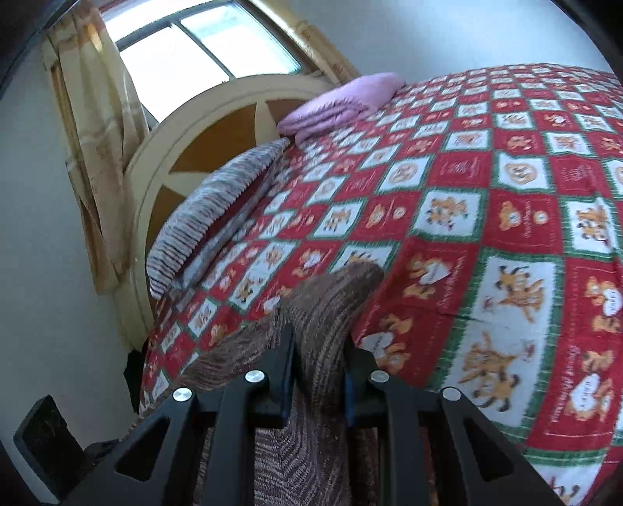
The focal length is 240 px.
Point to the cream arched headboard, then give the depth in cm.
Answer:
(218, 113), 86.5 cm

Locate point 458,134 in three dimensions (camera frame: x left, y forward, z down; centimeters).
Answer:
(-25.9, 31.9, -23.7)

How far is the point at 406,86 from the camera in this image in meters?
0.86

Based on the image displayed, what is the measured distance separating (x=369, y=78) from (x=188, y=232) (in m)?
0.96

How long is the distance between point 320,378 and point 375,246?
218 millimetres

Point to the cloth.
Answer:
(323, 311)

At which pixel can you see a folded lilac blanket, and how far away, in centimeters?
(343,101), 73.2 centimeters

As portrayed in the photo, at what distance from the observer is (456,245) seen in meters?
0.21

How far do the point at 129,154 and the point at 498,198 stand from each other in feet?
3.74

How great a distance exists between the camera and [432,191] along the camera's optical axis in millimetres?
275

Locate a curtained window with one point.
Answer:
(203, 43)

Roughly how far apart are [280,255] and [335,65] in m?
1.48

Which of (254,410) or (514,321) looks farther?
(514,321)

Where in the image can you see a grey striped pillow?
[218,210]

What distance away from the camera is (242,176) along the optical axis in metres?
0.64

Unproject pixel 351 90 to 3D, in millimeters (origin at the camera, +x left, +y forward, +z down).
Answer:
(-149, 735, -689)

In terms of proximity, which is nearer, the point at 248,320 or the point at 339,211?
the point at 248,320

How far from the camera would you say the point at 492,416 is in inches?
3.84

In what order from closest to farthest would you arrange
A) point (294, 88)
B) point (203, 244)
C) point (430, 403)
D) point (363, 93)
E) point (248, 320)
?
point (430, 403) < point (248, 320) < point (203, 244) < point (363, 93) < point (294, 88)

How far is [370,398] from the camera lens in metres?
0.07

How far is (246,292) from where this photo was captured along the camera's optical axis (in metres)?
0.38

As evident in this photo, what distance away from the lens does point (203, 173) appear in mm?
894
